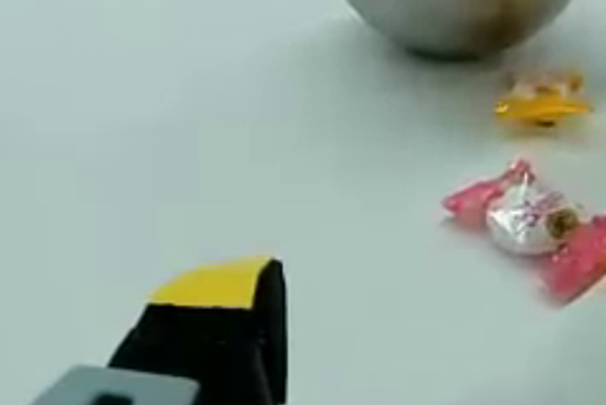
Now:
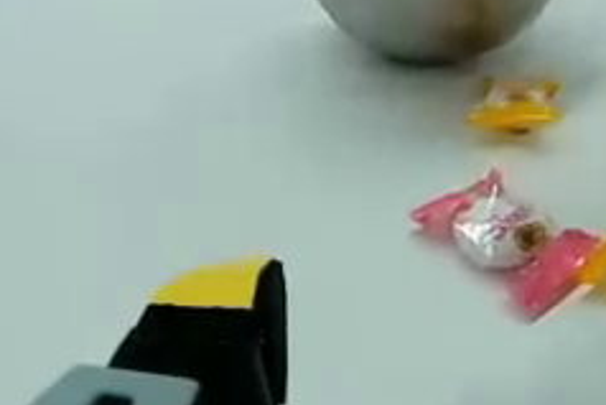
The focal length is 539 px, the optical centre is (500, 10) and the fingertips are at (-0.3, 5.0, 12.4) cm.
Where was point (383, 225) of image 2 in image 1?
[410, 216]
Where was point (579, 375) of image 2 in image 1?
[604, 361]
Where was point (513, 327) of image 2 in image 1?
[543, 312]
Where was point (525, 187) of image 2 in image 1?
[554, 176]
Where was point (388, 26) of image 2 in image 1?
[414, 21]
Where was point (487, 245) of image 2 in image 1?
[520, 232]
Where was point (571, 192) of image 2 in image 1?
[598, 181]
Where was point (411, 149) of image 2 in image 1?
[437, 141]
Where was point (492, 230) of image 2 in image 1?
[525, 217]
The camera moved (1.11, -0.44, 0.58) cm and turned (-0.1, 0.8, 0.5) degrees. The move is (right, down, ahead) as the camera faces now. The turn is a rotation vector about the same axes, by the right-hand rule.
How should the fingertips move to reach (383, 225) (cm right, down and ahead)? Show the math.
Match in image 1: (410, 216)
Lens distortion: too large to triangulate
Depth by eye ≈ 22.9 cm
Right of the camera ≈ -5.4 cm
Down from the camera ≈ 9.9 cm
Offset = (right, down, depth) - fingertips = (-5.4, 9.9, 22.9) - (-0.3, 5.0, 12.4) = (-5.1, 4.9, 10.5) cm
Between the fingers? no
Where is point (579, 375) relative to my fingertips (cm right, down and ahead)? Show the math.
Match in image 1: (604, 361)
Lens distortion: too large to triangulate
Depth by eye ≈ 16.1 cm
Right of the camera ≈ 2.8 cm
Down from the camera ≈ 13.2 cm
Offset = (right, down, depth) - fingertips = (2.8, 13.2, 16.1) - (-0.3, 5.0, 12.4) = (3.1, 8.2, 3.7) cm
Between the fingers? no
